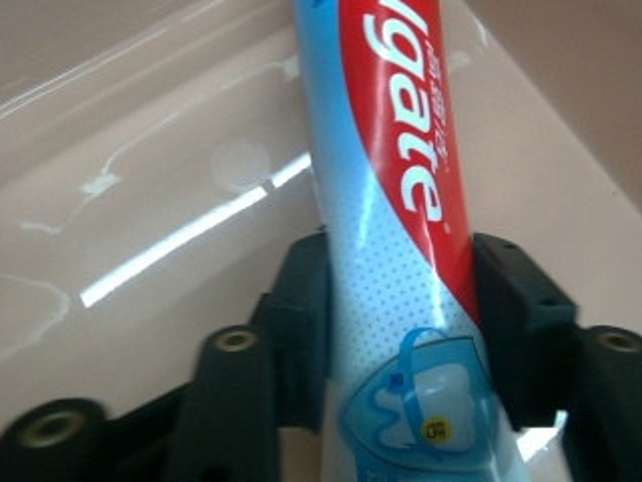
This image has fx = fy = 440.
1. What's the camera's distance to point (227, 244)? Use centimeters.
12.5
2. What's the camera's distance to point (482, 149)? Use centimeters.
12.6
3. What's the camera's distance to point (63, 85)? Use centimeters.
13.3
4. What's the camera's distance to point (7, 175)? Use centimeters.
13.0
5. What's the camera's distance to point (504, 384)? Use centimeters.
7.5
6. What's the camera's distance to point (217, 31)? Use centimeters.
13.6
